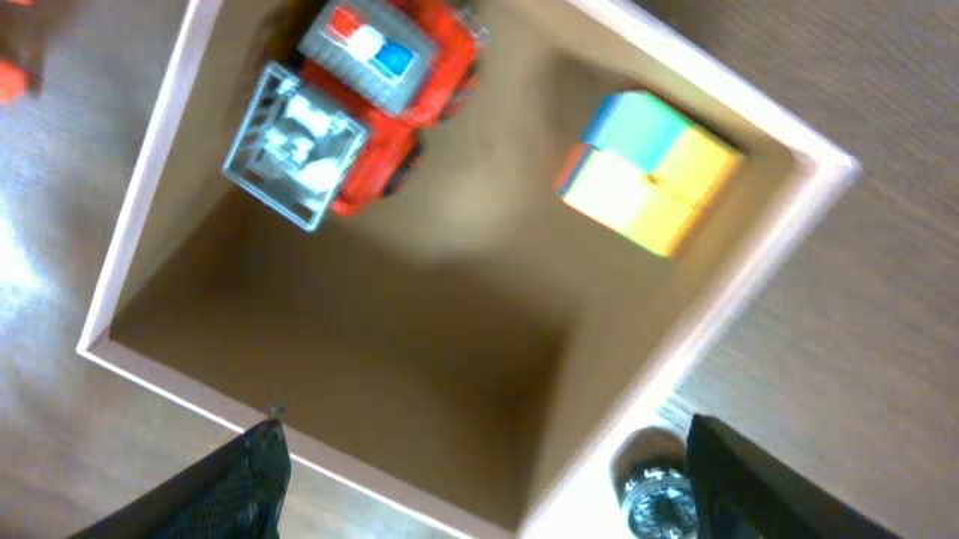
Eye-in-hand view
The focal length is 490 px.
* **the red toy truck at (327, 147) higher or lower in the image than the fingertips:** higher
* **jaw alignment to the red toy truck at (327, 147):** left: 53 millimetres, then up: 39 millimetres
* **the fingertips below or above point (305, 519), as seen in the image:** above
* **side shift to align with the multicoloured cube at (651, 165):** right: 67 millimetres
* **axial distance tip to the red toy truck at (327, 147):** 101 millimetres
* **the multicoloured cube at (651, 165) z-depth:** 188 millimetres
